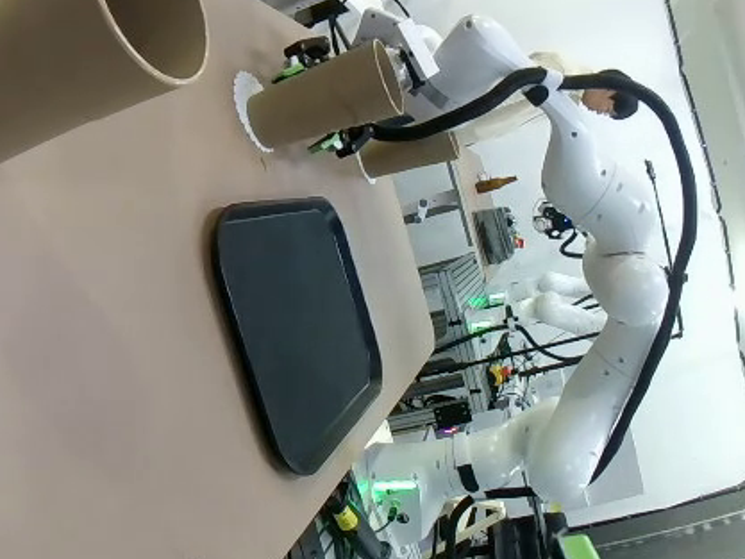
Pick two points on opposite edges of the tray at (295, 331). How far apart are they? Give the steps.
True span ~ 28.1 cm
Edges: (262, 203), (336, 447)
Apparent span = sqrt((336 - 262)**2 + (447 - 203)**2) = 255 px
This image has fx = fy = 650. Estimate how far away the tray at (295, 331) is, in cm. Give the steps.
Depth = focal length * true span / apparent span = 650 * 28.1 / 255 = 71.6 cm
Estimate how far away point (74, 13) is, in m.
0.199
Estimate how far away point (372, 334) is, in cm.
93.3
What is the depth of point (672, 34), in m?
3.044
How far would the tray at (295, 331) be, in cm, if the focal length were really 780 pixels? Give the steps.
Depth = focal length * true span / apparent span = 780 * 28.1 / 255 = 86.0 cm
